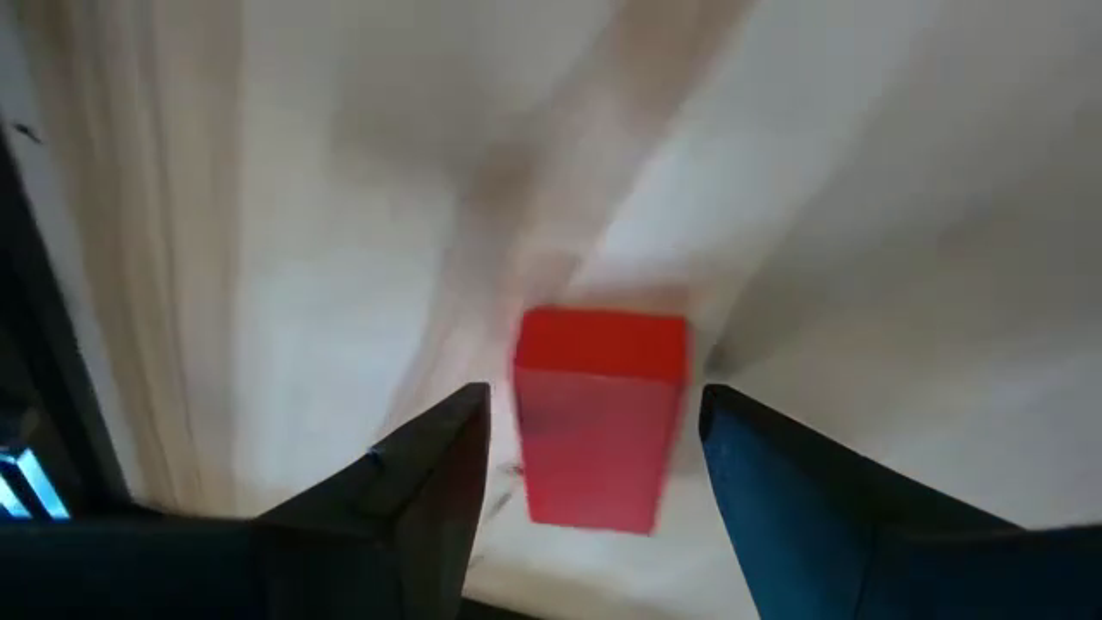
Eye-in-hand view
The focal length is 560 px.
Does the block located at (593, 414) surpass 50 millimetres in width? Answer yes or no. no
